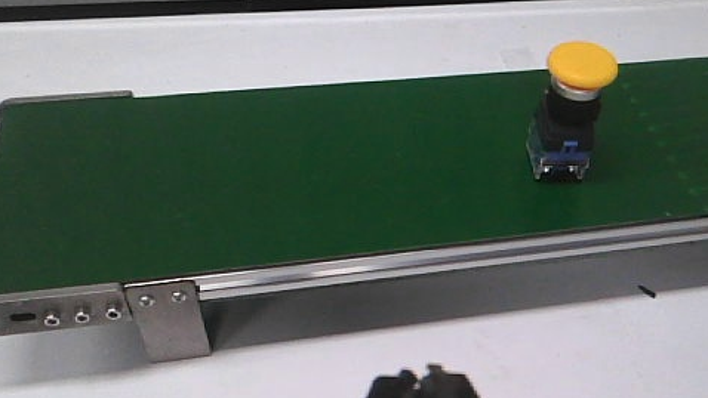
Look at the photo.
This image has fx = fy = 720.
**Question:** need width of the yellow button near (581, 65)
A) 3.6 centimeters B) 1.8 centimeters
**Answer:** A

